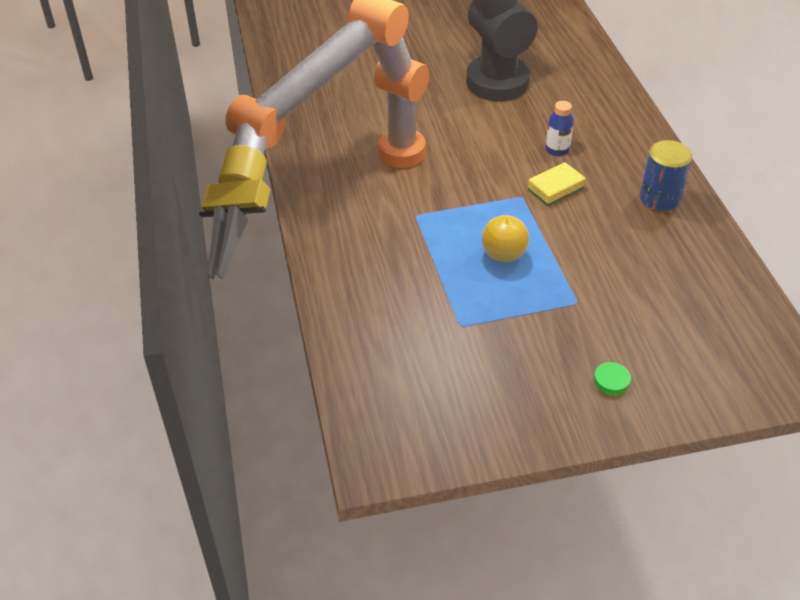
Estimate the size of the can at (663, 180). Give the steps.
Actual size ≈ 12.5 cm
Edge pixels: (656, 210), (674, 141)
Size in pixels = √((674 − 656)² + (210 − 141)²) = 71 px
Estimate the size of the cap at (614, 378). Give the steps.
Actual size ≈ 5.2 cm
Edge pixels: (595, 374), (629, 382)
Size in pixels = √((629 − 595)² + (382 − 374)²) = 35 px
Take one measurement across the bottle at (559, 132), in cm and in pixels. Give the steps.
Actual size ≈ 10.7 cm
Edge pixels: (556, 155), (564, 101)
Size in pixels = √((564 − 556)² + (155 − 101)²) = 55 px
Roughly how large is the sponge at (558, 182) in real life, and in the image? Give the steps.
Actual size ≈ 9.4 cm
Edge pixels: (534, 195), (578, 173)
Size in pixels = √((578 − 534)² + (195 − 173)²) = 49 px
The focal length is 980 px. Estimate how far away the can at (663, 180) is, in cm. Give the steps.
Depth = focal length × actual size / size in pixels = 980 × 12.5 / 71 = 172.5 cm
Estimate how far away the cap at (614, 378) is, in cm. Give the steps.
Depth = focal length × actual size / size in pixels = 980 × 5.2 / 35 = 145.6 cm
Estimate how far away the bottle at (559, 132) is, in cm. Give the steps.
Depth = focal length × actual size / size in pixels = 980 × 10.7 / 55 = 190.7 cm
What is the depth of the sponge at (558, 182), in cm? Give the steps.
Depth = focal length × actual size / size in pixels = 980 × 9.4 / 49 = 188.0 cm
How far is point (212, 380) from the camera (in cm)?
190.1
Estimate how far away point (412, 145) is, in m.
1.851
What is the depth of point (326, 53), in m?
1.600
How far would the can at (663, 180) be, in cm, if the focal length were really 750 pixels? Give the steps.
Depth = focal length × actual size / size in pixels = 750 × 12.5 / 71 = 132.0 cm
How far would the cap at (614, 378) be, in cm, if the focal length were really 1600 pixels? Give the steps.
Depth = focal length × actual size / size in pixels = 1600 × 5.2 / 35 = 237.7 cm
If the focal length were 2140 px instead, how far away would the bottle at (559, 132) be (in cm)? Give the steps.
Depth = focal length × actual size / size in pixels = 2140 × 10.7 / 55 = 416.3 cm
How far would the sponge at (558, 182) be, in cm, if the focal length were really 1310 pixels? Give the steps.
Depth = focal length × actual size / size in pixels = 1310 × 9.4 / 49 = 251.3 cm
